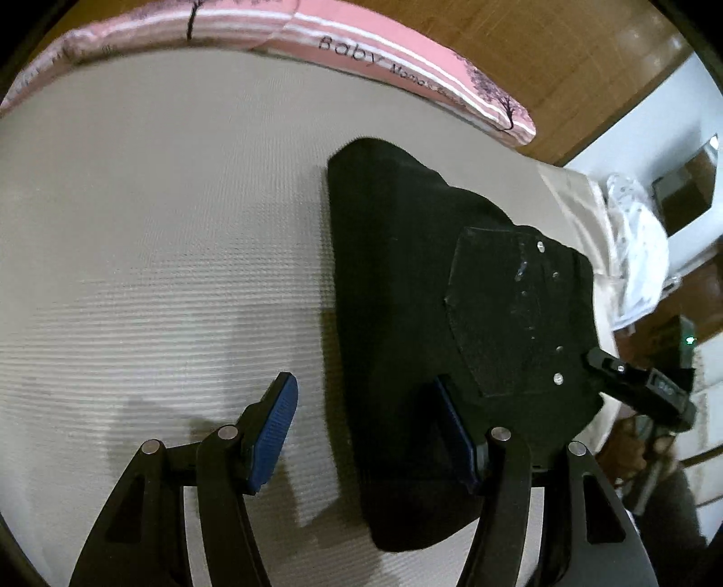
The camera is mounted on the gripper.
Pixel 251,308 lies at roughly 0.136 m from the camera.
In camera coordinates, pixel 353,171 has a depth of 0.157 m.
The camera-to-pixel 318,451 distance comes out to 0.123 m.
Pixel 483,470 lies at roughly 0.062 m from the camera.
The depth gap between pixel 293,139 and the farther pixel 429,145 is 0.099 m.
